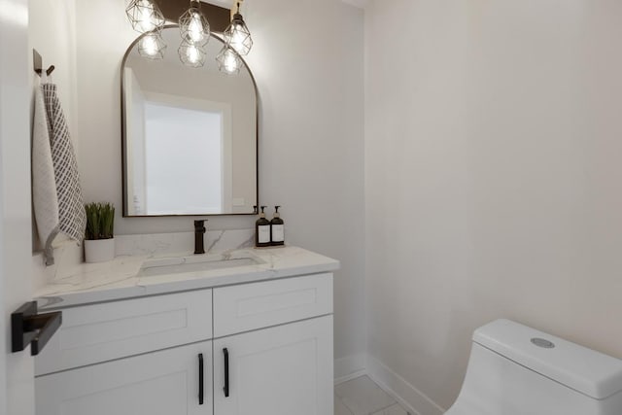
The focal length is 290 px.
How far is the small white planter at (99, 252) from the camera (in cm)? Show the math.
Endpoints: (84, 250), (114, 250)
Physical size ≈ 12.7 cm
Size in pixels = 114 - 84 = 30 px
Depth = focal length * physical size / size in pixels = 290 * 12.7 / 30 = 122.8 cm
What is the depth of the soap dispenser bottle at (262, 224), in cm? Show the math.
Endpoints: (263, 205), (263, 247)
Physical size ≈ 22.2 cm
Size in pixels = 247 - 205 = 42 px
Depth = focal length * physical size / size in pixels = 290 * 22.2 / 42 = 153.3 cm
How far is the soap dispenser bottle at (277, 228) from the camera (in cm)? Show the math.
Endpoints: (277, 205), (277, 245)
Physical size ≈ 22.1 cm
Size in pixels = 245 - 205 = 40 px
Depth = focal length * physical size / size in pixels = 290 * 22.1 / 40 = 160.2 cm
